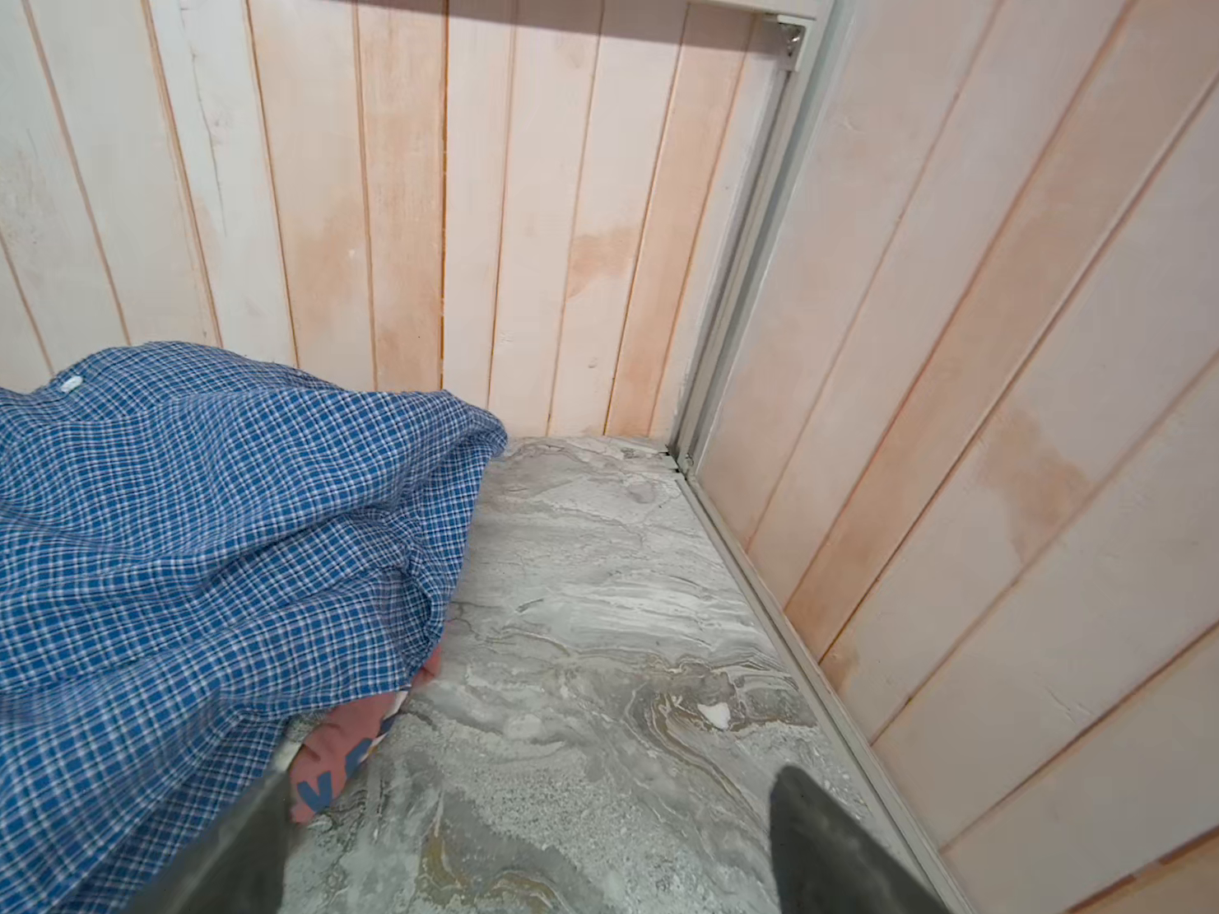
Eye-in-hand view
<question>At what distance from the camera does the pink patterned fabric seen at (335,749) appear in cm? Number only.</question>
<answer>28.3</answer>
